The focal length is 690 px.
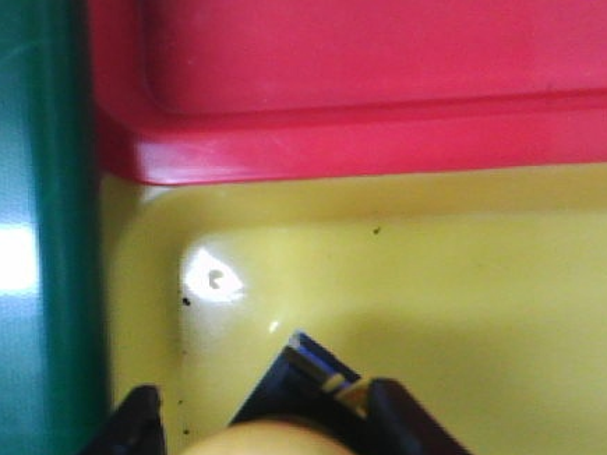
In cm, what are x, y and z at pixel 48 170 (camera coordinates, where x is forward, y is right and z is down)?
(13.8, -5.2, -1.2)

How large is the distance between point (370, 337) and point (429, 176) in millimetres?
55

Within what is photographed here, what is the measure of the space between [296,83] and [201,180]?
0.155 feet

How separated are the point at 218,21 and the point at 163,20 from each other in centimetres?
1.6

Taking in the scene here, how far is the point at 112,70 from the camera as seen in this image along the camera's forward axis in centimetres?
18.3

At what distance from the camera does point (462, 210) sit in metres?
0.203

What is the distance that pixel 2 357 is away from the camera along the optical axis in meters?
0.135

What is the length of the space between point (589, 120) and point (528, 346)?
0.069 metres

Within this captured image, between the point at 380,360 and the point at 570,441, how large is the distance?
0.197 feet

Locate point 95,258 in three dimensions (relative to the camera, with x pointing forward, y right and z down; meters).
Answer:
(0.146, -0.045, 0.007)

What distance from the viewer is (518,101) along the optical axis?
0.196 metres

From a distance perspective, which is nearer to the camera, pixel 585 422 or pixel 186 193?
pixel 186 193

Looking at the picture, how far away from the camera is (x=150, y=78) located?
20.0 cm

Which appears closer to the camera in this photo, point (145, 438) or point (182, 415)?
point (145, 438)

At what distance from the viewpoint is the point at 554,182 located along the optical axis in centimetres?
18.8

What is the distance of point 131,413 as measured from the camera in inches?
3.88

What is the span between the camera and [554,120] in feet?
0.583

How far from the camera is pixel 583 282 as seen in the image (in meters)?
0.209

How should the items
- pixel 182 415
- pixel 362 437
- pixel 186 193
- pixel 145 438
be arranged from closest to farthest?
pixel 145 438 < pixel 362 437 < pixel 186 193 < pixel 182 415

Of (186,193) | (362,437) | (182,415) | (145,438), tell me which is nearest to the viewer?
(145,438)

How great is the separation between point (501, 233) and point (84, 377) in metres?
0.128

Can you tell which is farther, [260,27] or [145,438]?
[260,27]

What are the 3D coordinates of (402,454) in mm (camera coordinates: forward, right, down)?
(92, 13, 30)
